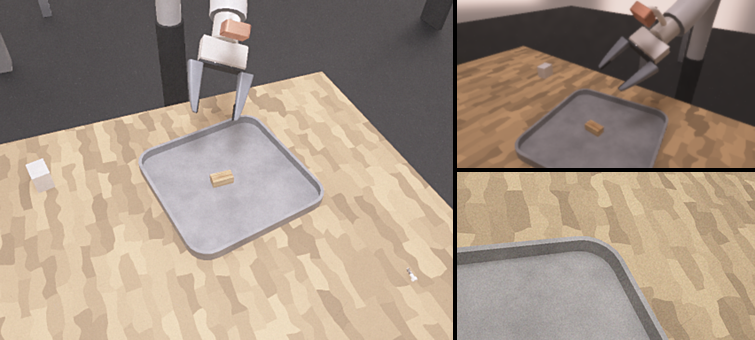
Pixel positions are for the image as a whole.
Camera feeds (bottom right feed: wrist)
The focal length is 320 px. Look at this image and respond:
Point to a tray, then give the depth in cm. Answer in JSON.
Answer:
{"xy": [490, 328], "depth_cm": 29.2}

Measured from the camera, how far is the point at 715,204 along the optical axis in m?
0.575

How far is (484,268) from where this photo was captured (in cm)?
33.3

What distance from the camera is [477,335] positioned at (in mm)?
283

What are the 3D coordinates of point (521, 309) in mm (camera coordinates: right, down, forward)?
(-83, 53, 315)

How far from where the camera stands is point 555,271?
1.178ft

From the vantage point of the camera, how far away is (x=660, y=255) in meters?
0.437

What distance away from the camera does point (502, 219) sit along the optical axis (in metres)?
0.391

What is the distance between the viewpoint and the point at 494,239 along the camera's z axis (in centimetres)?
36.6

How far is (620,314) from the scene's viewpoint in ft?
1.142
